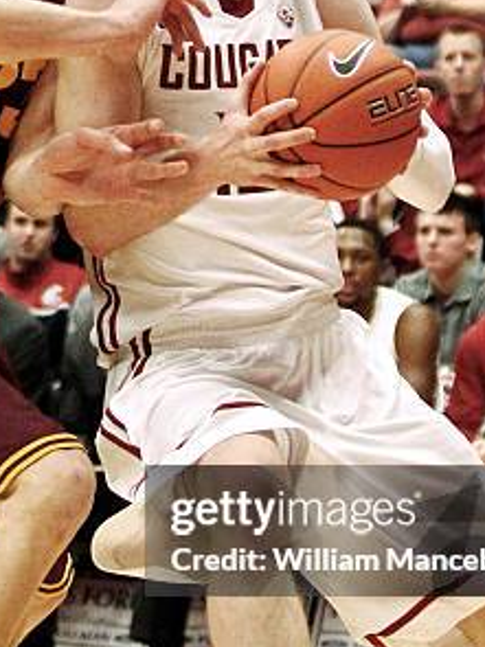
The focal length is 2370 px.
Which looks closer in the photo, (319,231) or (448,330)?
(319,231)

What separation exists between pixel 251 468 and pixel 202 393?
0.20 metres

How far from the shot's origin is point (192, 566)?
3908 mm

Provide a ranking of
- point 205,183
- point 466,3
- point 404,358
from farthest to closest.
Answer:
point 466,3 → point 404,358 → point 205,183

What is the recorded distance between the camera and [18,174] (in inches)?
156

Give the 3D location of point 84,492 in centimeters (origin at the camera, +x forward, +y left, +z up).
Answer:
(380, 25, -27)

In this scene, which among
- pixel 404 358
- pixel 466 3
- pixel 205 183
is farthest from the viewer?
pixel 466 3

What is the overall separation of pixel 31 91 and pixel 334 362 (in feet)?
2.37

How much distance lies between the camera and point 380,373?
4069 mm

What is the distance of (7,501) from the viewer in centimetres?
377

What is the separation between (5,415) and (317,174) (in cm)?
65

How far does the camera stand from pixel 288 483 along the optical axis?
3.89m

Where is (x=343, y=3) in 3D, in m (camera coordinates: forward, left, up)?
(4.25, -0.18, 0.57)

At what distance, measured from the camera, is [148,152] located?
3740 millimetres

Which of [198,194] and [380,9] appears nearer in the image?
[198,194]

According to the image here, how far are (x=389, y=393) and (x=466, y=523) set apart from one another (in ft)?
0.84

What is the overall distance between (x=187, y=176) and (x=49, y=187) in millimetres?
245

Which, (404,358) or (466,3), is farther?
(466,3)

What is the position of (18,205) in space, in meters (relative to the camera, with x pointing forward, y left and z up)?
(3.95, 0.37, 0.20)

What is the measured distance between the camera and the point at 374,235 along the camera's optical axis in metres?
8.55

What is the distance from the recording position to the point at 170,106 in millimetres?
4043

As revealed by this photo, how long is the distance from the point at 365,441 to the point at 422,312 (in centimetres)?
478

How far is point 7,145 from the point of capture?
13.9ft
